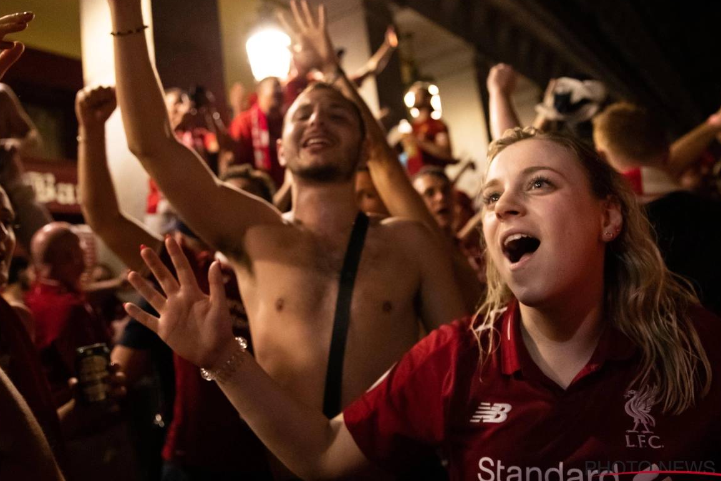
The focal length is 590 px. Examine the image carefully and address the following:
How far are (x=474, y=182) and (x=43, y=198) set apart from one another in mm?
5201

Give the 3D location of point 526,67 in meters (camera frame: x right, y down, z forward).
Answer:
(2.81, -2.94, 9.97)

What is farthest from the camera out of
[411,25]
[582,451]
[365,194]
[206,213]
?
[411,25]

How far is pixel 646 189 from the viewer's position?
2.48m

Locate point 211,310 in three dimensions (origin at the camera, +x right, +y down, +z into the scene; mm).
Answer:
(-373, 176, 1475)

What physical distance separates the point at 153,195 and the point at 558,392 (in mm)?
2528

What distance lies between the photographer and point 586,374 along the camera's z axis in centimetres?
143

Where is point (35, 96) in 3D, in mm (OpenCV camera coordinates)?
(-1621, -718, 2949)

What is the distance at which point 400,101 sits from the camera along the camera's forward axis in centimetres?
629

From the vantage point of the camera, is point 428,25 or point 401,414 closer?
point 401,414

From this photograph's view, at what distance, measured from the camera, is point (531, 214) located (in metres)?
1.45

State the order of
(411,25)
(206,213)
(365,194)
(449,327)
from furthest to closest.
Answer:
(411,25)
(365,194)
(206,213)
(449,327)

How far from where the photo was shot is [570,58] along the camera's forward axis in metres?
11.4

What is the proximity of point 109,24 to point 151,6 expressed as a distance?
0.32m

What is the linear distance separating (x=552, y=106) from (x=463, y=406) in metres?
2.20

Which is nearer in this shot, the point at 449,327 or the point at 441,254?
the point at 449,327

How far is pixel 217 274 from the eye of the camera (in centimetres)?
148

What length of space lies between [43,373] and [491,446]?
1.27 m

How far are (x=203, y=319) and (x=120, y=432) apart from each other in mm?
1191

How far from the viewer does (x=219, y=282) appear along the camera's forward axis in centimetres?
149

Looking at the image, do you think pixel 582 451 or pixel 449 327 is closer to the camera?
pixel 582 451

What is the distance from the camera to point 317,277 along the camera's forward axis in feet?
6.90

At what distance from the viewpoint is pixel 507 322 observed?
1622 mm
